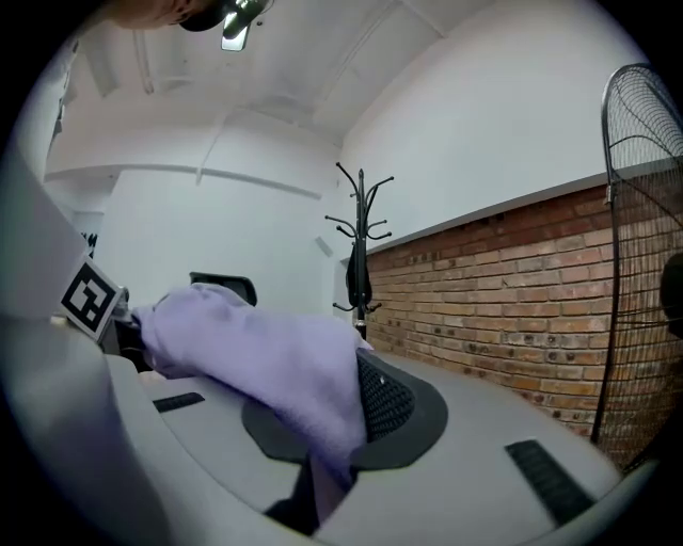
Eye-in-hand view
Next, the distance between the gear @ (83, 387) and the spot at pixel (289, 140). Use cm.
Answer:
I don't see the gear anywhere in the frame.
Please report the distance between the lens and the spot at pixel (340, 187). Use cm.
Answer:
approximately 165.7 cm
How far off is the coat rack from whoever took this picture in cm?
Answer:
approximately 70.1 cm
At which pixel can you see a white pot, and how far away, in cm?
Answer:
I don't see a white pot.
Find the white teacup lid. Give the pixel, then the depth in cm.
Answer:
I'd need a view that shows the white teacup lid, and this one doesn't.
